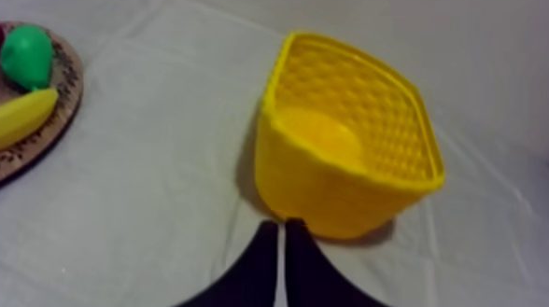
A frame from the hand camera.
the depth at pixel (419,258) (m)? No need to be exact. Estimated at 0.37m.
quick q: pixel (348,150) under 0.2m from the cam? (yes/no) no
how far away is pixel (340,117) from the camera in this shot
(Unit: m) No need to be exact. I'd estimate 0.46m.
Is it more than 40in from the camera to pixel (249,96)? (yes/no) no
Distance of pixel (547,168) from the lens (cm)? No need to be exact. It's about 66cm away.
